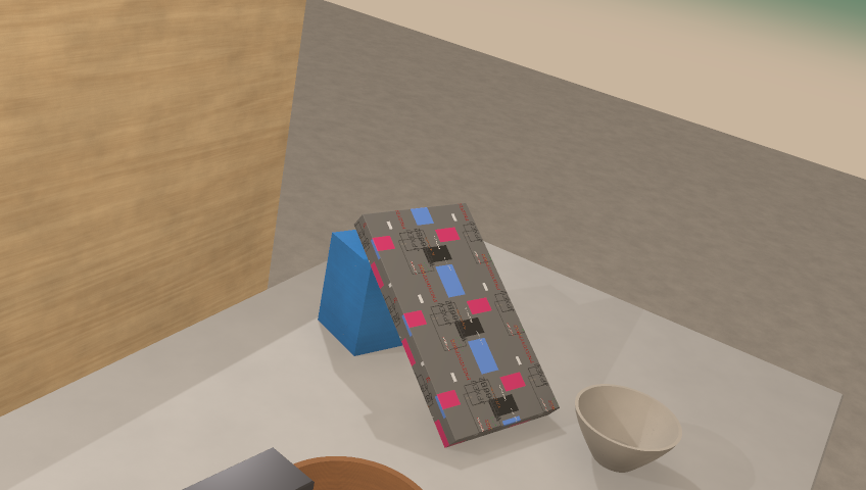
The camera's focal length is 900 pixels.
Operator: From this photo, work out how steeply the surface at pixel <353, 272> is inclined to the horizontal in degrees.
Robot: 90
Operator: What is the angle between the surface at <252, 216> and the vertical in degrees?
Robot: 0
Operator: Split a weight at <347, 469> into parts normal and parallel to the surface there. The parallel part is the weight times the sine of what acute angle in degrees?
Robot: 74
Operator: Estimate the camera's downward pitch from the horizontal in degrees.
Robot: 25
